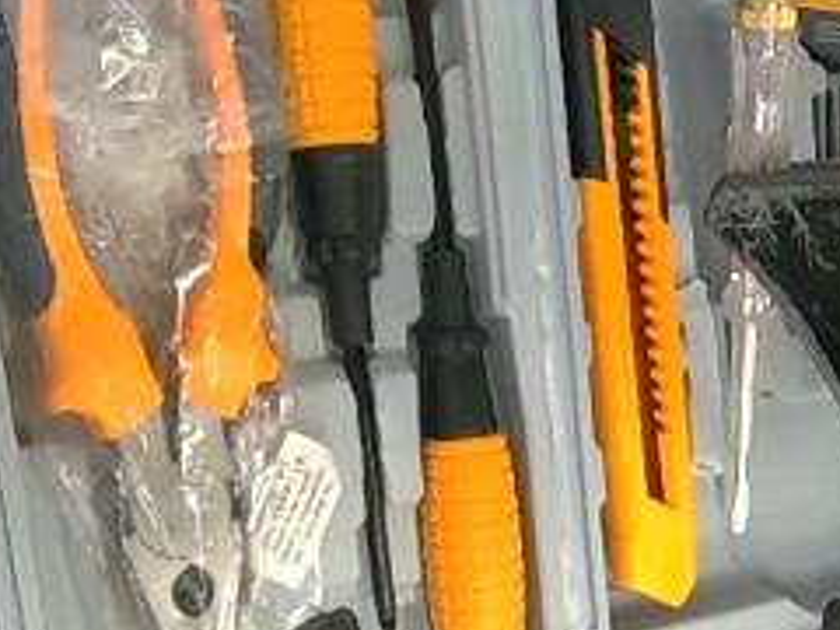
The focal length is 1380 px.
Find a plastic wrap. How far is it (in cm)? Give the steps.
Position in the image: (176, 470)
Edges: (4, 296), (261, 265)
Apparent size = √((261 - 4)² + (296 - 265)²) = 259 px
True size ≈ 4.8 cm
Depth = focal length · true size / apparent size = 1380 · 4.8 / 259 = 25.6 cm
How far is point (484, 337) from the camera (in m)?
0.308
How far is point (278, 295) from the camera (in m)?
0.281
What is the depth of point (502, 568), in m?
0.311
